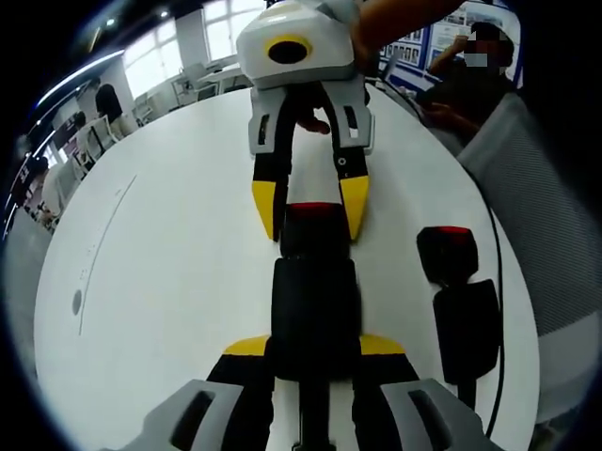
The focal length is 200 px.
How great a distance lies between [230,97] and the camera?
457mm

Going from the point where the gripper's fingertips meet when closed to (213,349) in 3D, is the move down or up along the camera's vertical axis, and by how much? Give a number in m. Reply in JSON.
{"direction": "down", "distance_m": 0.024}

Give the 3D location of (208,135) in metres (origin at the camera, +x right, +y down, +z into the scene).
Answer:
(-0.190, -0.199, 0.302)

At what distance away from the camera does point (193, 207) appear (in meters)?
0.199

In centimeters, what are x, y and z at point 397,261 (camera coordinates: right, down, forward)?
(7.4, 1.7, 15.6)

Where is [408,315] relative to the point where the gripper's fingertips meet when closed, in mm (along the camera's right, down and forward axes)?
(72, -2, 16)

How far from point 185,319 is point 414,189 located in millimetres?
266

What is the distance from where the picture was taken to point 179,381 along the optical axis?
10.3 cm

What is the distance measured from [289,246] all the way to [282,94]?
123mm

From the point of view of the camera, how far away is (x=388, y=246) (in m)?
0.164

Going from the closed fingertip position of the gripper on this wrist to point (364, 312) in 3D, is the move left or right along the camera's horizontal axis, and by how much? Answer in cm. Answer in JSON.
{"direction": "right", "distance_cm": 3.7}

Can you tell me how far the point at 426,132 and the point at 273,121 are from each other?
316 millimetres

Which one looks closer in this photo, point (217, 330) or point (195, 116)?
point (217, 330)

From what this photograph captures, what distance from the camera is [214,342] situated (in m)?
0.125

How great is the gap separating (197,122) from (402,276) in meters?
0.511

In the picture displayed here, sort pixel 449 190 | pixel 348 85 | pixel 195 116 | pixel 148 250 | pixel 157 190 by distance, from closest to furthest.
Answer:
pixel 348 85, pixel 148 250, pixel 449 190, pixel 157 190, pixel 195 116

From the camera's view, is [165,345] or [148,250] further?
[148,250]

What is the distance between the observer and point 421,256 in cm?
14.6

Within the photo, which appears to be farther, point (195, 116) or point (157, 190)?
point (195, 116)

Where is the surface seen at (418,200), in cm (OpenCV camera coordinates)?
(12.0, -4.5, 19.3)

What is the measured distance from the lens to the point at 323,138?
262 millimetres

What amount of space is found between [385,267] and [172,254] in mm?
201

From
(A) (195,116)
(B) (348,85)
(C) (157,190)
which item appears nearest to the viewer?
(B) (348,85)

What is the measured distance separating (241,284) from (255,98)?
157 millimetres

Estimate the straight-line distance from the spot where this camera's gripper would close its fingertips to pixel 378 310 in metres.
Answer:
0.052

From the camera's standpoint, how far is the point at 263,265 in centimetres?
15.9

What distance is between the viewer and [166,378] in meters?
0.103
